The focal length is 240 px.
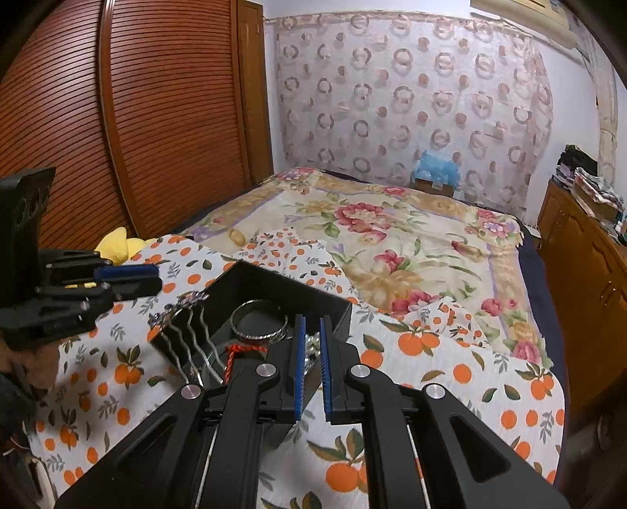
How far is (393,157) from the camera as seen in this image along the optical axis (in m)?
1.719

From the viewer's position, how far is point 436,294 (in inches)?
24.60

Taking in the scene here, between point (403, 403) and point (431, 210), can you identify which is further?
point (431, 210)

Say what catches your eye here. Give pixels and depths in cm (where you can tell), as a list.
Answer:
- box [274,282]: 22.9 cm
- comb [178,307]
- silver bangle [258,325]
- pearls [311,344]: 21.0 cm
- louvered wardrobe [117,117]

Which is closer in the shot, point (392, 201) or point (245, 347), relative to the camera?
point (245, 347)

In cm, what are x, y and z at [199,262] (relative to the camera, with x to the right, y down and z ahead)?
(-16.8, -0.2, 33.3)

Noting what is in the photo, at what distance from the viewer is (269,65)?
5.191ft

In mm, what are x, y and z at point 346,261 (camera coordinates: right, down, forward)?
(107, -9, 760)

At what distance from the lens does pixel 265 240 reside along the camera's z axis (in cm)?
79.9

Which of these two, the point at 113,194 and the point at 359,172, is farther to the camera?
the point at 359,172

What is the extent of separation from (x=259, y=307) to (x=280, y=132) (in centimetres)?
219.2

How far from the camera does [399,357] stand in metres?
0.206

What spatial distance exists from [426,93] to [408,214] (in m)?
1.142

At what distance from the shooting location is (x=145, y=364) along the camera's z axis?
0.203m

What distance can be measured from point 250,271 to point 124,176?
811mm

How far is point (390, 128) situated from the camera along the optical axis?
159.2cm

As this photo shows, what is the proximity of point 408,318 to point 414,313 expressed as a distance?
2.1 cm

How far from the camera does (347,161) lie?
191.6cm
